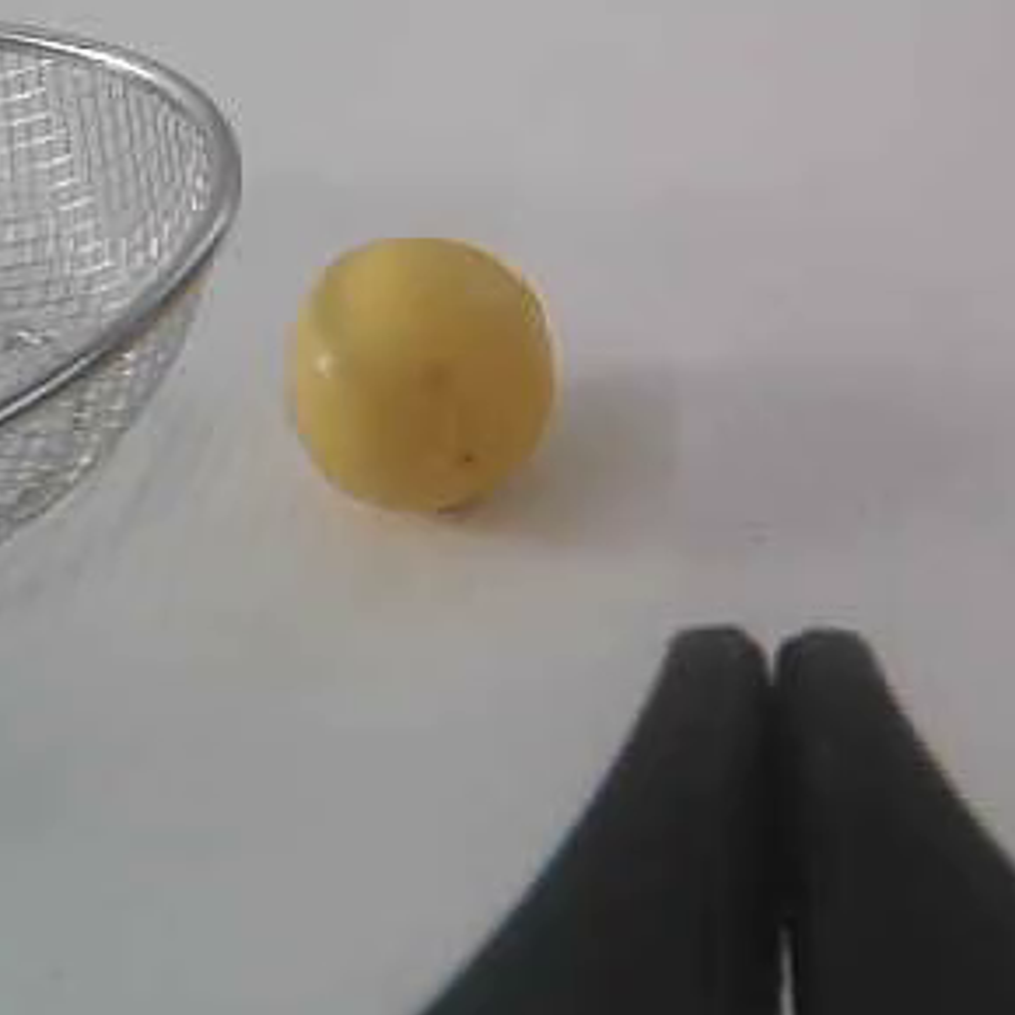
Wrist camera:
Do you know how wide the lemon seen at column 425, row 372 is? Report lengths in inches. 2.2 in
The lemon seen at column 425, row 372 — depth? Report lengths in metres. About 0.344 m from the camera.
